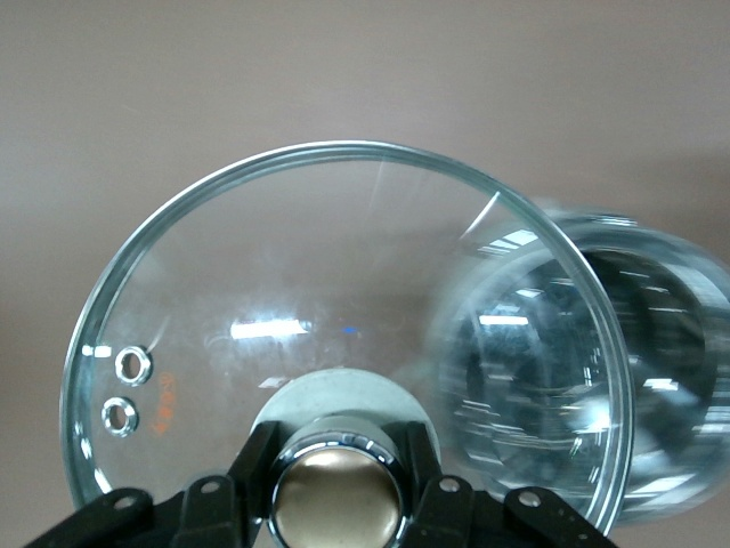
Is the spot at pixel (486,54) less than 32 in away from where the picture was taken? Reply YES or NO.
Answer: YES
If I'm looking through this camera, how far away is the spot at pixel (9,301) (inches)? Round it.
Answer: Around 21 in
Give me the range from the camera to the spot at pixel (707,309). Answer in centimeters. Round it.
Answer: Around 30 cm
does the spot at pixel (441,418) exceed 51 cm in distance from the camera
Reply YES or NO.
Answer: NO
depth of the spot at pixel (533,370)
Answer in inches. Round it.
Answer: Around 9 in
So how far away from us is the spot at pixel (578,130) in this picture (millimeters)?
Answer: Around 417 mm
